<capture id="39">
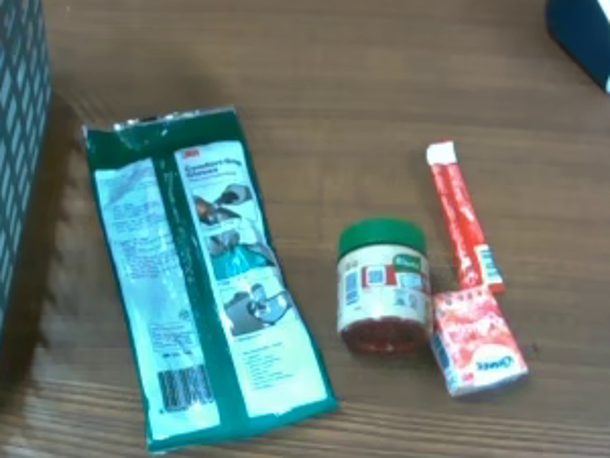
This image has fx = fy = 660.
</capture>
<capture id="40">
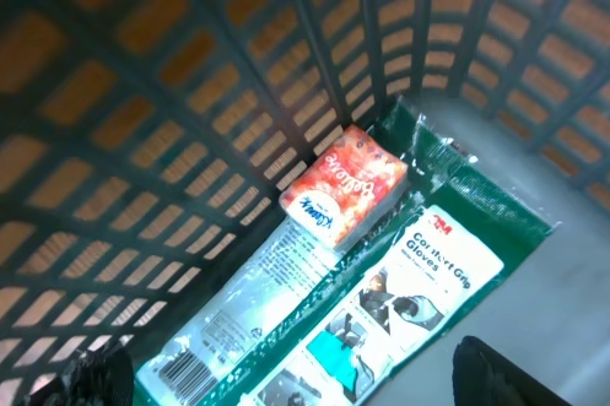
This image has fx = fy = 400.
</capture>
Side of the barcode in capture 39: left.
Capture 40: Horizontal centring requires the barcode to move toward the right.
